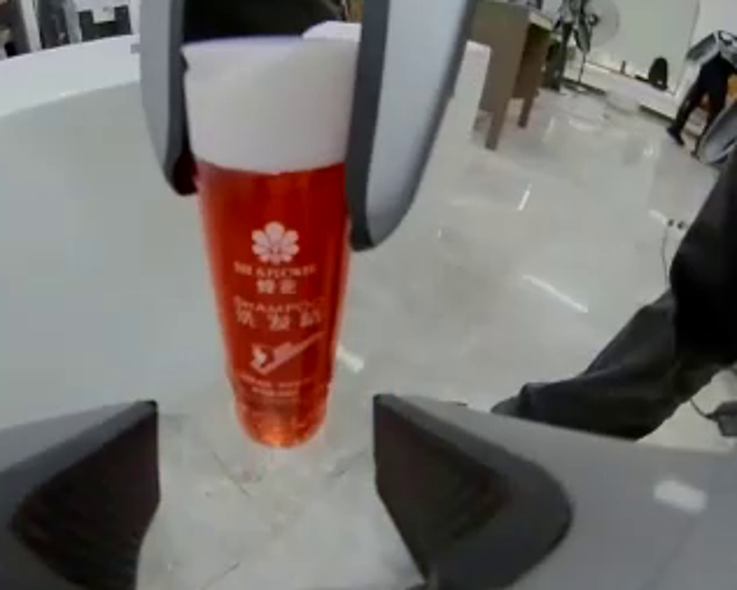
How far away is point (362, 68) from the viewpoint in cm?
9.9

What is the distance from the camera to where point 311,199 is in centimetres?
11.5

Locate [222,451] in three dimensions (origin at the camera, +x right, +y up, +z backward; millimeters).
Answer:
(-234, -279, -557)

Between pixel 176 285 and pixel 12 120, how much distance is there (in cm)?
29.4

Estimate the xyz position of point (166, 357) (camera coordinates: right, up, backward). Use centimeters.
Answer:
(-30.9, -11.1, -49.5)

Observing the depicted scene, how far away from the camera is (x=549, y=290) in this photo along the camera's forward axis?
3.474 feet

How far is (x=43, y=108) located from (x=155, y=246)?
0.683 ft

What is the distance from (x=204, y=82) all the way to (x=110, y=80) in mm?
248

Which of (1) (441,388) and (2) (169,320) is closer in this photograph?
(2) (169,320)

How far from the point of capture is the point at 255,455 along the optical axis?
568 millimetres

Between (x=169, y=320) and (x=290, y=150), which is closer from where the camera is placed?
(x=290, y=150)

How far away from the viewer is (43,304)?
278 mm

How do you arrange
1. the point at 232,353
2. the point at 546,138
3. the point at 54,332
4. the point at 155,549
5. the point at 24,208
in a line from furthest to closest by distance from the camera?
the point at 546,138
the point at 155,549
the point at 54,332
the point at 24,208
the point at 232,353

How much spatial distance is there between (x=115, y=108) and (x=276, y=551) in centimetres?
62.3

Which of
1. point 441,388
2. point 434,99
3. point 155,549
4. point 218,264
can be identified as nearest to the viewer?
point 434,99

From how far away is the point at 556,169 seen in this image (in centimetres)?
179.5

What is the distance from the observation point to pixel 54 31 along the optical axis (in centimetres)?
156.8

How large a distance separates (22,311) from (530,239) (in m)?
1.370

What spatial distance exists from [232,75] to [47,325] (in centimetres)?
39.8

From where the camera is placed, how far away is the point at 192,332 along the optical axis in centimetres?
50.8

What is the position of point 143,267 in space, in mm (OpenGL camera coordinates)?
(-269, 27, -365)

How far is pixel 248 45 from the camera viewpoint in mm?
88

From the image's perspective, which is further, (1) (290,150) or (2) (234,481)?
(2) (234,481)
